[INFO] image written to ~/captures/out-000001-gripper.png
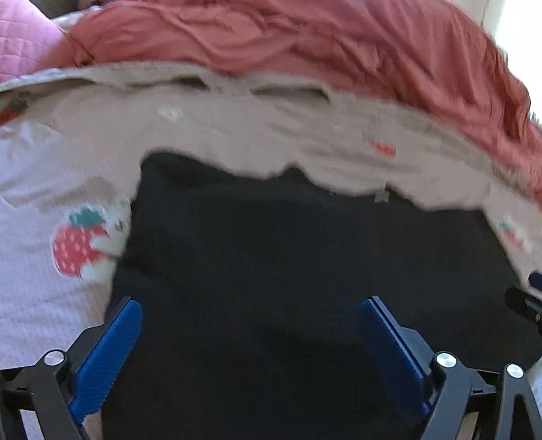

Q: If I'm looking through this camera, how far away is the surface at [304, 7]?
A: It's 18.1 in away.
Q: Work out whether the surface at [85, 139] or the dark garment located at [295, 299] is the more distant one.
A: Probably the surface at [85, 139].
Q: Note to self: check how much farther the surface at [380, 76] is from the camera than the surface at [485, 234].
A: Around 10.6 in, I think.
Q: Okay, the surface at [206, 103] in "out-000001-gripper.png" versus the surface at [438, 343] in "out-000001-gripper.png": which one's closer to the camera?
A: the surface at [438, 343] in "out-000001-gripper.png"
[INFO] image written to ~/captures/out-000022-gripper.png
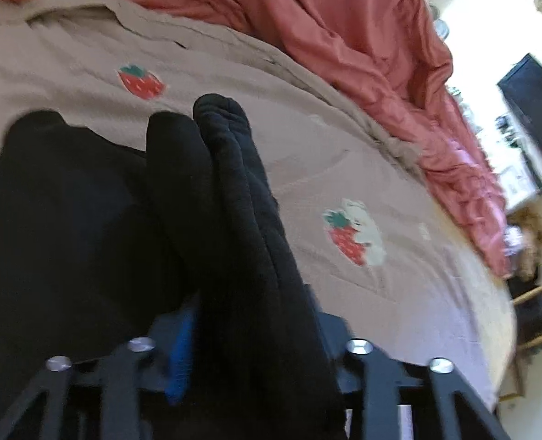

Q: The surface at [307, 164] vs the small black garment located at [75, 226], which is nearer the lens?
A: The small black garment located at [75, 226], it seems.
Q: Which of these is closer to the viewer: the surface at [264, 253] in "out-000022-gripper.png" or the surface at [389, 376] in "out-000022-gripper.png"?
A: the surface at [389, 376] in "out-000022-gripper.png"
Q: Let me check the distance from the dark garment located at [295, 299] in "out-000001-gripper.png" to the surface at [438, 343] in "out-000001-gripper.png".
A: The distance is about 4.2 in.
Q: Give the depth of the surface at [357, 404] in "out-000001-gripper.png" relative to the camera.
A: I'd estimate 4.9 in.
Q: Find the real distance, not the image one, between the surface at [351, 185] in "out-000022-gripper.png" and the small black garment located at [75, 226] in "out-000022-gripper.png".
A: Roughly 13.3 in in a straight line.
